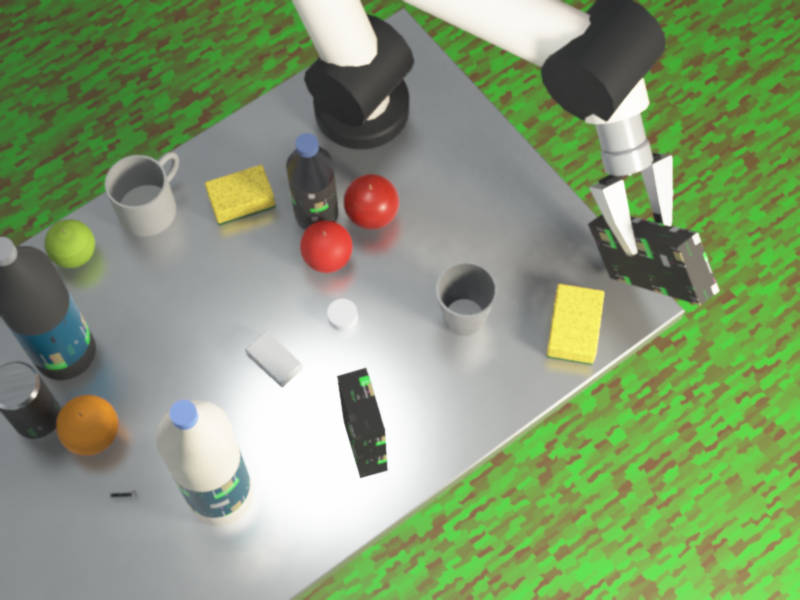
Please compare the surface at (606, 209) and the surface at (573, 489) and say which is nearer to the camera. Answer: the surface at (606, 209)
does the sponge near (240, 194) exceed 1 metre in distance from the camera
Yes or no? Answer: yes
Is the bottle near (43, 313) more in the foreground than the surface at (661, 62)? Yes or no? Answer: yes
which of the cap near (342, 315) and the surface at (771, 43) does the camera see from farther away Answer: the surface at (771, 43)
Which is farther away in this picture, the surface at (615, 450) or the surface at (215, 210)? Answer: the surface at (615, 450)
What's the distance to the block near (274, 359) from the camera position? I need it in m. No need to be exact. Answer: 1.8 metres
I need to know if the surface at (607, 333) is closer than 0.8 metres to the camera. Yes or no? Answer: no
What is the true 3D distance from the surface at (573, 489) to the cap near (342, 315)? I need it in m. No need to be exact. Answer: 1.0 metres
